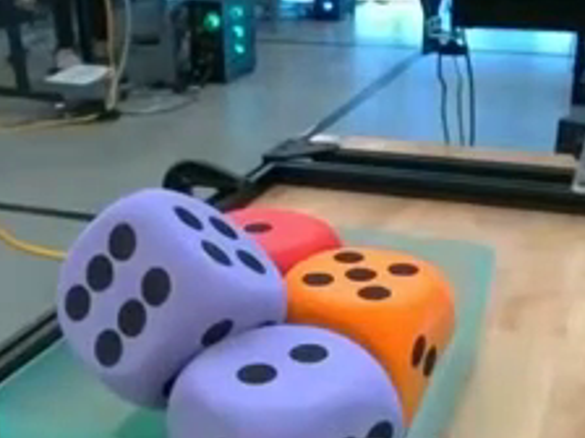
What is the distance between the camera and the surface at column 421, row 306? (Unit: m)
0.423
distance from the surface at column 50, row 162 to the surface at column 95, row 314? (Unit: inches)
131.8
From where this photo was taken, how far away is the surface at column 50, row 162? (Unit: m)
3.604
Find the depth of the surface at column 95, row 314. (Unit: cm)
39.3
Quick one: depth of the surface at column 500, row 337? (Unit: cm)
54.8
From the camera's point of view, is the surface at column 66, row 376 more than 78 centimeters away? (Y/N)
N
